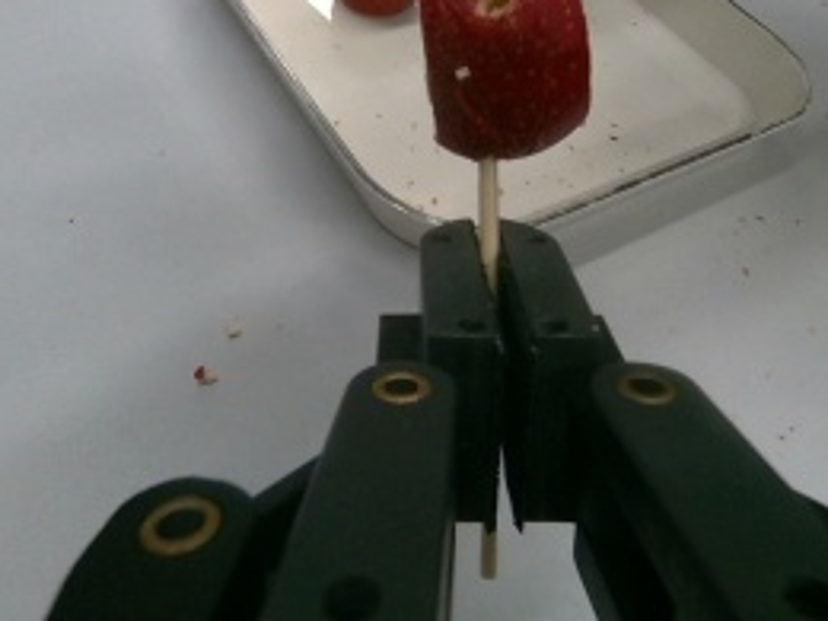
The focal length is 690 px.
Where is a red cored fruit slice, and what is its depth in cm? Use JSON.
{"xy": [501, 7], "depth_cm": 7.8}
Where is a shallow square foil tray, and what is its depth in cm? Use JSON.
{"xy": [699, 78], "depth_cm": 22.2}
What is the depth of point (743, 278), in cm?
17.4
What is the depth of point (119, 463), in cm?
12.1
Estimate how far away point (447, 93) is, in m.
0.08
